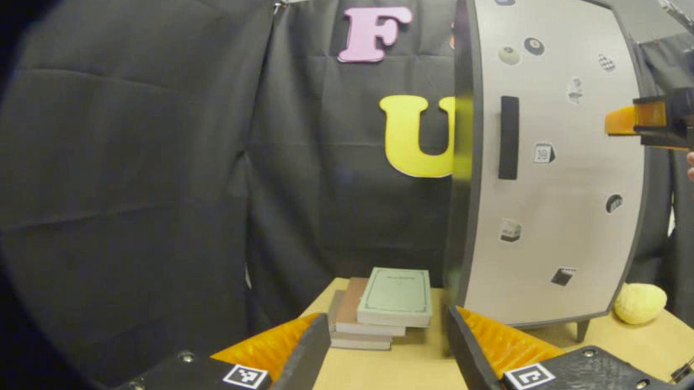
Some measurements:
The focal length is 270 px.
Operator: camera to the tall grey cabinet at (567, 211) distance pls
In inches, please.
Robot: Somewhere near 14.1 in.
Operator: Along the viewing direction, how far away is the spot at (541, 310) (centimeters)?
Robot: It's roughly 39.4 cm from the lens.
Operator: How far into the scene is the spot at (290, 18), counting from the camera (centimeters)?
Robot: Around 97.8 cm.
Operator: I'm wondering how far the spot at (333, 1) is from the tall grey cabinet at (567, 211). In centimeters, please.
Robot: Approximately 130.1 cm.
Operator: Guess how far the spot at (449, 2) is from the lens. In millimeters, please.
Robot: The depth is 874 mm.
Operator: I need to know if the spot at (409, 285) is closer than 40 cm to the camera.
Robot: nope
